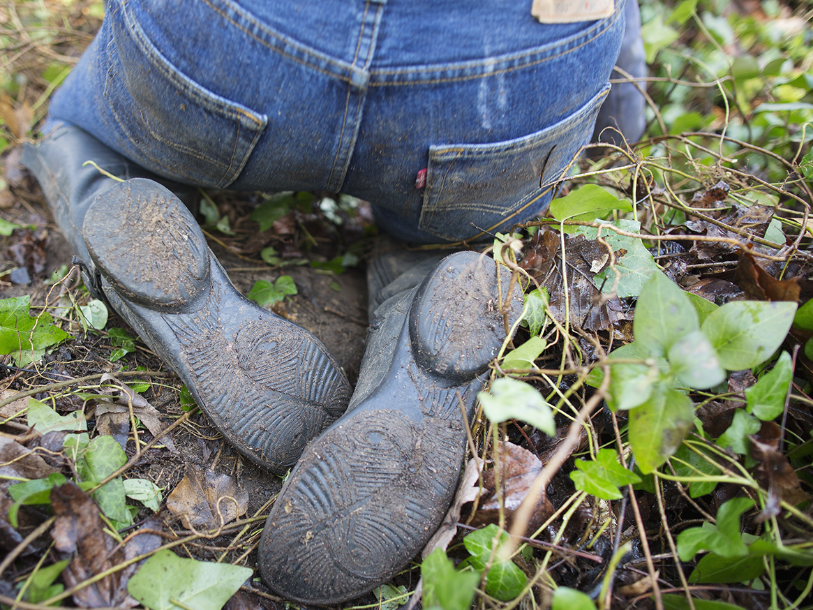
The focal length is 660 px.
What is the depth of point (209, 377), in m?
0.55
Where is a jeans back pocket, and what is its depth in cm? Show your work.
Position in the image: (501, 177)
Edge pixels: (421, 221), (608, 91)
Size in the image = √((608 − 421)² + (221 − 91)²) = 228 px
Physical size ≈ 18.3 cm
Distance from the camera = focal length × physical size ÷ size in the image = 660 × 18.3 ÷ 228 = 53.0 cm
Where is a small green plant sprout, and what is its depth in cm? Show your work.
Position in the image: (683, 360)
Edge pixels: (629, 417), (773, 301)
Size in the image = √((773 − 629)² + (417 − 301)²) = 185 px
Physical size ≈ 11.9 cm
Distance from the camera = focal length × physical size ÷ size in the image = 660 × 11.9 ÷ 185 = 42.5 cm
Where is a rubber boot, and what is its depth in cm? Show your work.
Position in the image: (391, 437)
Edge pixels: (303, 601), (488, 259)
Size in the image = √((488 − 303)² + (601 − 259)²) = 389 px
Physical size ≈ 28.8 cm
Distance from the camera = focal length × physical size ÷ size in the image = 660 × 28.8 ÷ 389 = 48.9 cm
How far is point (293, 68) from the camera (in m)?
0.45
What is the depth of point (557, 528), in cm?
50.6
